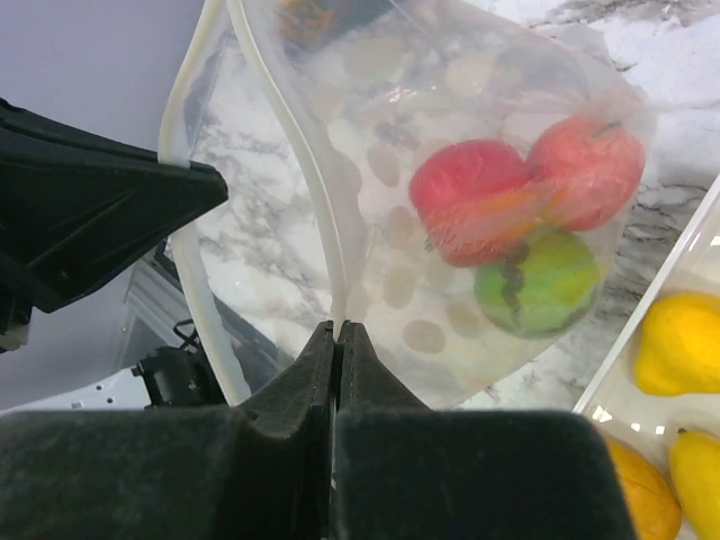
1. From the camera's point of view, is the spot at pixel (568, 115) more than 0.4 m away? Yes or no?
No.
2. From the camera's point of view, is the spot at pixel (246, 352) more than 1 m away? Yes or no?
No.
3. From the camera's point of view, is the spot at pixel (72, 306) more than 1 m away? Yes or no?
No.
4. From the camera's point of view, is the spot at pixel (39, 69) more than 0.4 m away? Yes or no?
Yes.
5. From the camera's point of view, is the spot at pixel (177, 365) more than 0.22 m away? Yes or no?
Yes.
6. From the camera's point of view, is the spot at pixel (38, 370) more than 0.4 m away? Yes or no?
Yes.
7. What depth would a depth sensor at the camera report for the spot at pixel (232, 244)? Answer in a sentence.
Along the camera's viewing axis, the spot at pixel (232, 244) is 0.622 m out.
